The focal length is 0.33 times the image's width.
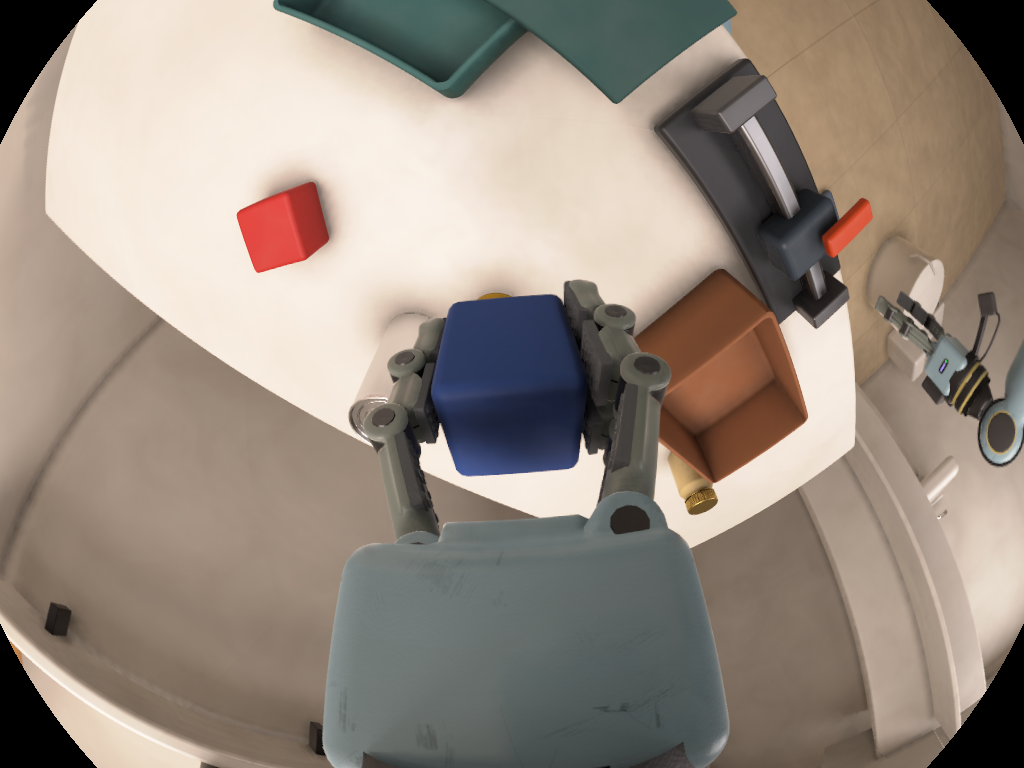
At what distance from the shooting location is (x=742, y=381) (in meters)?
0.380

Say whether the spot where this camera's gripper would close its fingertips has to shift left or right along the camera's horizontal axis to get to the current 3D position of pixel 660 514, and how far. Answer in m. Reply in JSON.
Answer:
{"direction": "right", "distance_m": 0.030}

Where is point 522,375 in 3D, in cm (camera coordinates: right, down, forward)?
(0.3, -0.3, 10.3)

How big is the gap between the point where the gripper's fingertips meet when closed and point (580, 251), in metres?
0.177

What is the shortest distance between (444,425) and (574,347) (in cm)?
5.1

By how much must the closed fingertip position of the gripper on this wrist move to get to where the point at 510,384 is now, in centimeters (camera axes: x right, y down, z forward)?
(0.1, 1.9, -4.3)

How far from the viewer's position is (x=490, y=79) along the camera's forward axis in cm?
18.1

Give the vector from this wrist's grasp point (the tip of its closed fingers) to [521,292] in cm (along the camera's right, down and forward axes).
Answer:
(1.0, -6.5, 16.1)

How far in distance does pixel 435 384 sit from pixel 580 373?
45mm

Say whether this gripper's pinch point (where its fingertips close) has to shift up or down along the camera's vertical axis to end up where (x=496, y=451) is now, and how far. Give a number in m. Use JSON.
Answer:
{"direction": "down", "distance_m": 0.043}

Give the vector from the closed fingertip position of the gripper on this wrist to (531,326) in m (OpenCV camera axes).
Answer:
(0.009, -0.002, -0.022)

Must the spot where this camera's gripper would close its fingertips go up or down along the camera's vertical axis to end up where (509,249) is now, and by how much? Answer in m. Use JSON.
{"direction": "up", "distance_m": 0.096}

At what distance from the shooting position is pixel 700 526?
2.330 feet

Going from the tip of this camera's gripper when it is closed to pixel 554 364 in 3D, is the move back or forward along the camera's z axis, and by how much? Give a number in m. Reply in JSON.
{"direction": "back", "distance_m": 0.039}

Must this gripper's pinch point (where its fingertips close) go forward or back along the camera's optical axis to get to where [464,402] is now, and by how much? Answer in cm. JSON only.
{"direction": "back", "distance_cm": 4.1}

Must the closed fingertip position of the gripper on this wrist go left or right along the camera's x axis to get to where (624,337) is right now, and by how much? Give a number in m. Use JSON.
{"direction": "right", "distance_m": 0.038}

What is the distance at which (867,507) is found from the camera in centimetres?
92.1

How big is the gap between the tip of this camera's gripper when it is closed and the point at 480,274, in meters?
0.170

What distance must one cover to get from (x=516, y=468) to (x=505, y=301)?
0.222ft

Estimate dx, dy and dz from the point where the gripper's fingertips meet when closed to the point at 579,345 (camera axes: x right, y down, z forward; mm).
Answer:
(27, 5, -18)
